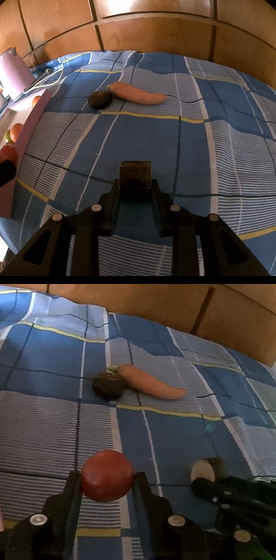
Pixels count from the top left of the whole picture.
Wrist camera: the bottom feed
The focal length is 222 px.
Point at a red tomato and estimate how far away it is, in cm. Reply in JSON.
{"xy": [107, 475], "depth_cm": 11.0}
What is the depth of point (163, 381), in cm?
32.0
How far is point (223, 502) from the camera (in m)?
0.150
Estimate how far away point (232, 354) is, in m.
0.507
